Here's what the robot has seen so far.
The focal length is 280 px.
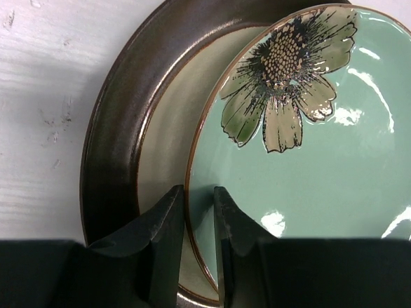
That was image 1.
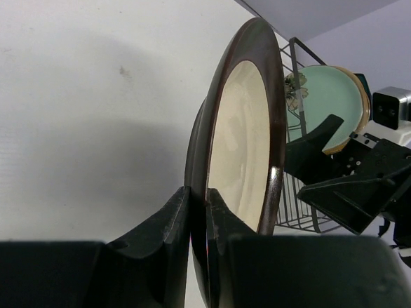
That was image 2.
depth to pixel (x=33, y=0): 11.9 in.
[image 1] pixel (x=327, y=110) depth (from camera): 6.6 in.
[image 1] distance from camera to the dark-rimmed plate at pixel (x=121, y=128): 5.0 in.
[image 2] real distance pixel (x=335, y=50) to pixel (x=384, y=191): 28.1 in.
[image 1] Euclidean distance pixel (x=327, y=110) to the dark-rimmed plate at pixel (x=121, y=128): 4.8 in.
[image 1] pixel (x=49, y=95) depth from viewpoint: 4.9 in.
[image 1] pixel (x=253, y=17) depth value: 6.0 in.
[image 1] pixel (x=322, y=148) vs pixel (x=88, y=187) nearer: Pixel (x=88, y=187).
